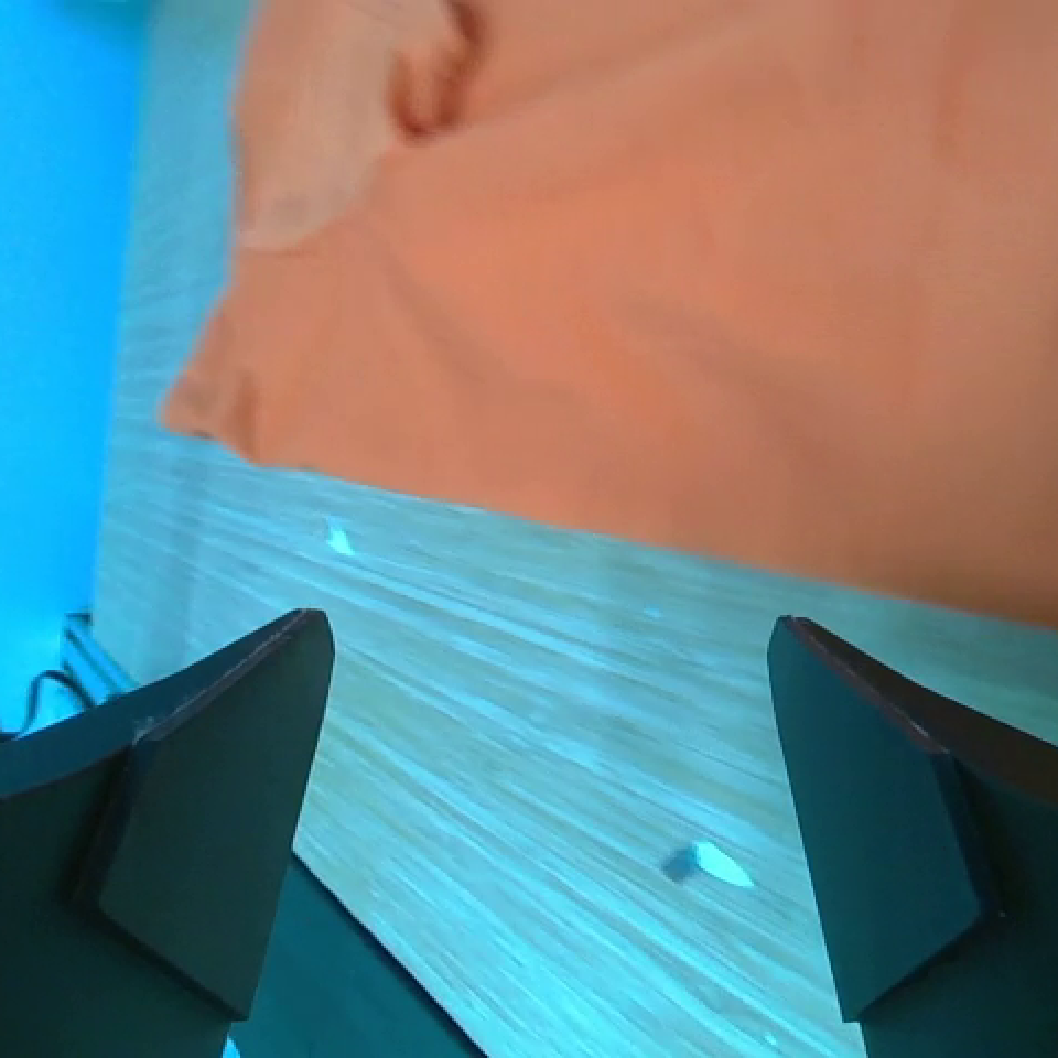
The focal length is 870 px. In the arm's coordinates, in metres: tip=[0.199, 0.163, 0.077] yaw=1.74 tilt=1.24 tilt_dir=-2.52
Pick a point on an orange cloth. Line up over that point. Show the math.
Orange cloth: at (858, 292)
Spot straight below the gripper: (774, 638)
Gap right in the picture ≈ 0.026 m
Gap up in the picture ≈ 0.070 m
Picture right, in the arm's axes = (cos(yaw), sin(yaw)) = (cos(1.74), sin(1.74)) = (-0.168, 0.986)
Picture up, in the arm's axes = (-sin(yaw), cos(yaw)) = (-0.986, -0.168)
Move = gap right · picture right + gap up · picture up = 0.026 · (-0.168, 0.986) + 0.070 · (-0.986, -0.168) = (-0.073, 0.014) m
Target = tip + move = (0.199, 0.163) + (-0.073, 0.014) = (0.126, 0.177) m
Length of the move = √((-0.073)² + 0.014²) = 0.074 m
Lined up already (within 0.02 m)? 0.074 ≥ 0.02, so no
